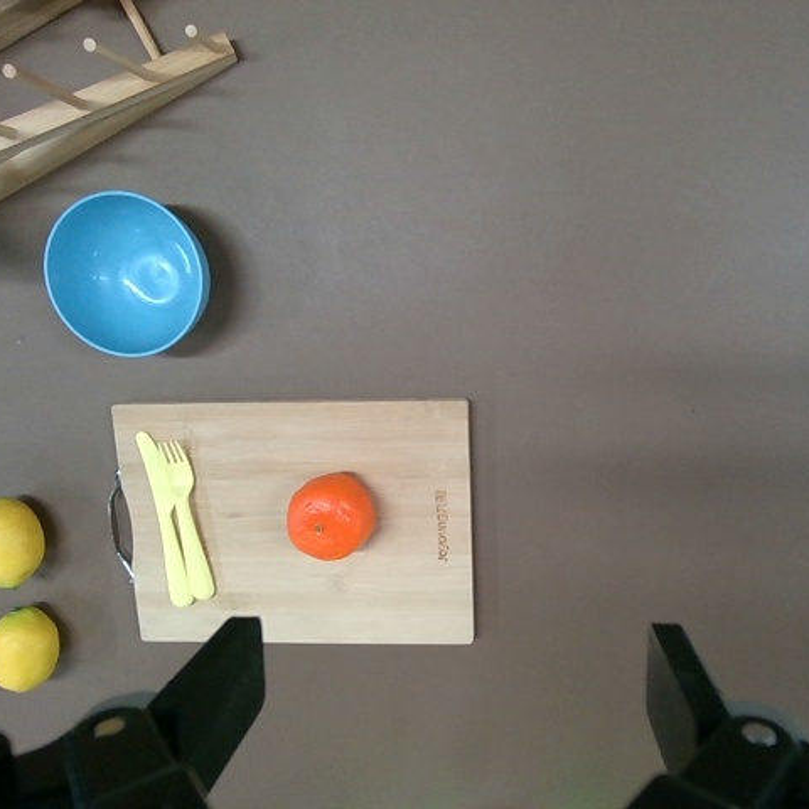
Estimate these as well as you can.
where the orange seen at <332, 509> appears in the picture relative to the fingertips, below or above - above
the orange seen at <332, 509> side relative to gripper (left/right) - left
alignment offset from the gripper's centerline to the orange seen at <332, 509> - left 0.129 m, down 0.054 m
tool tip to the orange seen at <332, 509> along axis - 0.384 m
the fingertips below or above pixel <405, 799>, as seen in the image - above
